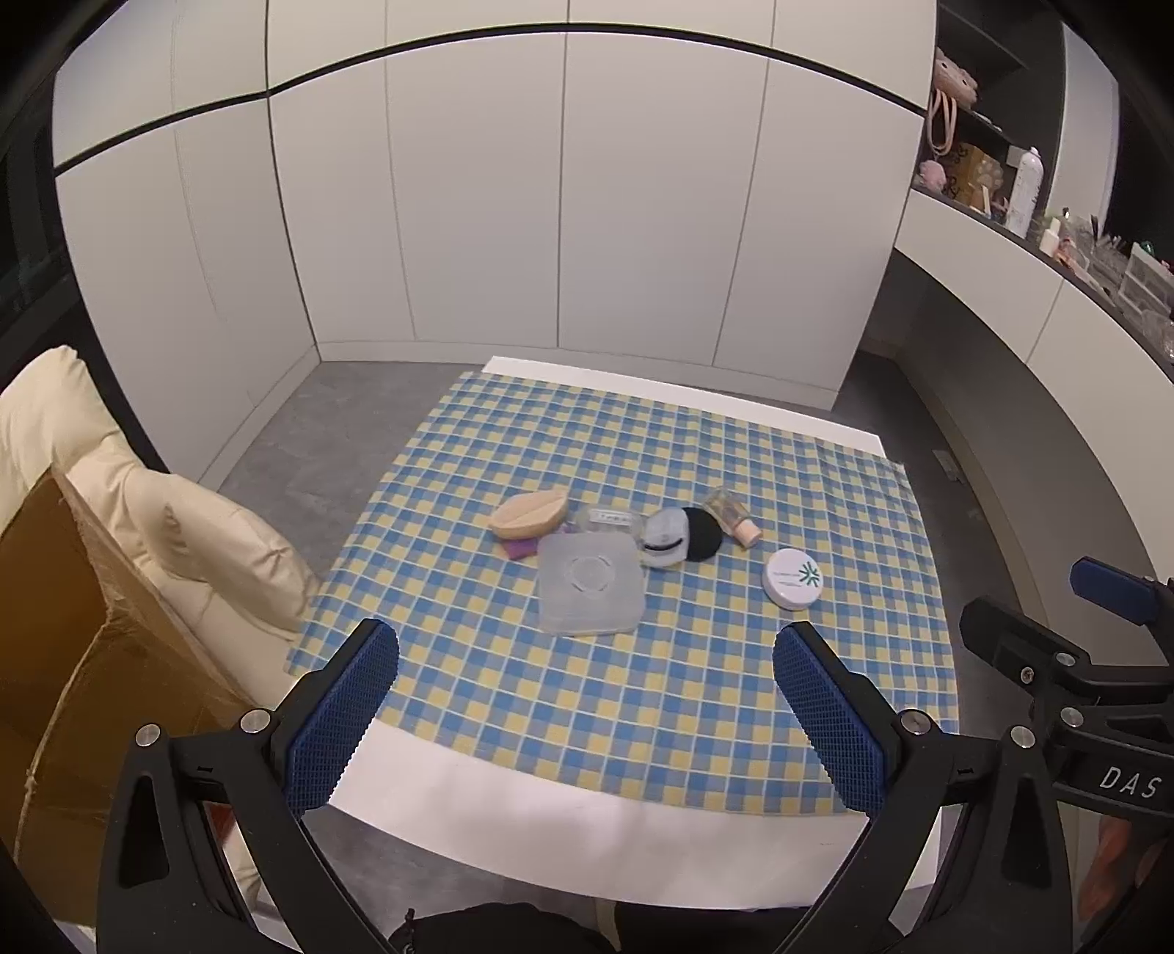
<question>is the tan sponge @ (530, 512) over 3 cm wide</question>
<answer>Yep</answer>
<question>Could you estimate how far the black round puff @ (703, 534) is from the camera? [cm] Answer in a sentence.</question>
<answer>The distance from the camera to the black round puff @ (703, 534) is 38.6 cm.</answer>
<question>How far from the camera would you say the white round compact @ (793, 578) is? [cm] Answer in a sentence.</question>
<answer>Along the camera's viewing axis, the white round compact @ (793, 578) is 35.4 cm out.</answer>
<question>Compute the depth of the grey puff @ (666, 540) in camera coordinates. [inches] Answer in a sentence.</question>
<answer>The grey puff @ (666, 540) sits 14.6 in from the camera.</answer>
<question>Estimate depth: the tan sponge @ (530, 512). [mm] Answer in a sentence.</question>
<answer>The depth of the tan sponge @ (530, 512) is 368 mm.</answer>
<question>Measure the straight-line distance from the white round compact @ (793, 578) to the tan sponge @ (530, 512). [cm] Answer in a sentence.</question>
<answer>distance from the white round compact @ (793, 578) to the tan sponge @ (530, 512) is roughly 23.2 cm</answer>
